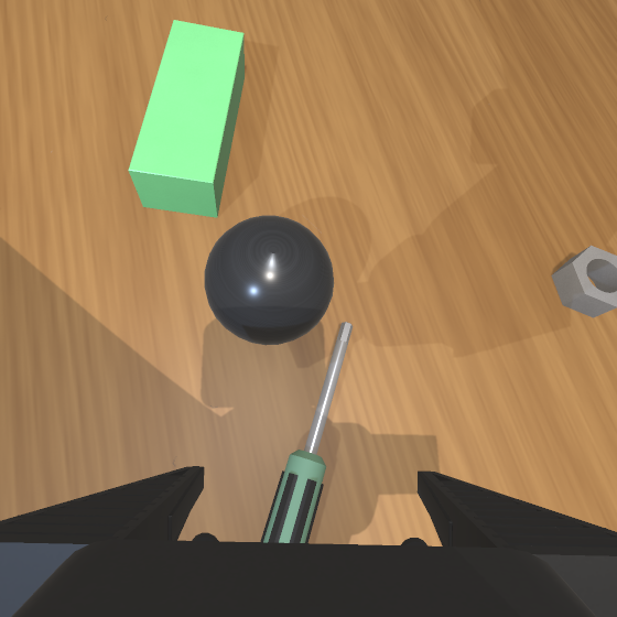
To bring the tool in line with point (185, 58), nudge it left.
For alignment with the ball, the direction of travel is left.
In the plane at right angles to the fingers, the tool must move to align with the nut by 5.6 in to the right and 2.4 in up.
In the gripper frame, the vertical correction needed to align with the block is 5.7 in up.
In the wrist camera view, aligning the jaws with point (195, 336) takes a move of 2.2 in to the left and 1.5 in up.
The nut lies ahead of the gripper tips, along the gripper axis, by 3.8 in.
